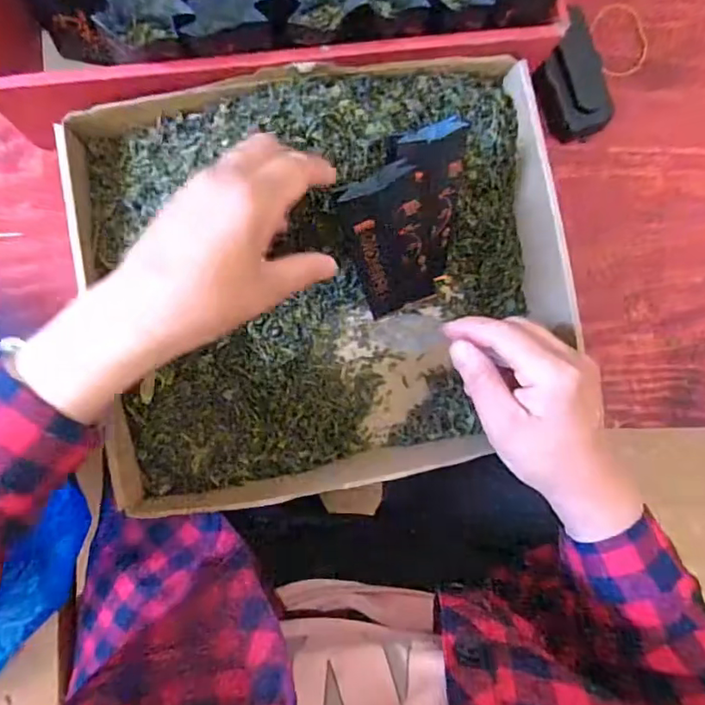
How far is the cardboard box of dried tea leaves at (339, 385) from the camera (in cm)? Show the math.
Edges: (77, 285), (559, 201)
Actual size ≈ 35.6 cm
Apparent size = √((559 − 77)² + (285 − 201)²) = 489 px
Focal length ≈ 560 px
Depth = focal length × actual size ÷ apparent size = 560 × 35.6 ÷ 489 = 40.8 cm
